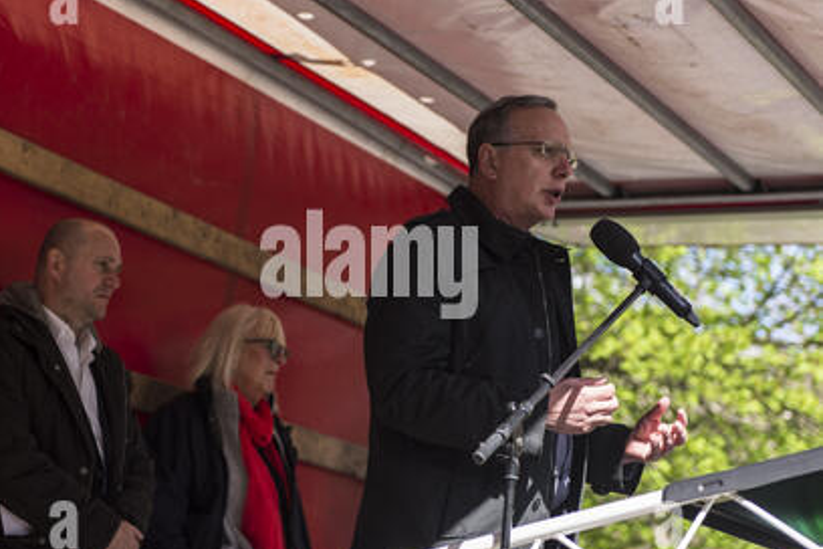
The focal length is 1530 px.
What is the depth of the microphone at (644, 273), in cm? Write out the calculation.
Opposite edges: (595, 222), (699, 326)
Physical size across the line of sight ≈ 32.7 cm
Apparent size = √((699 - 595)² + (326 - 222)²) = 147 px
Distance from the camera = focal length · physical size / apparent size = 1530 · 32.7 / 147 = 340.3 cm
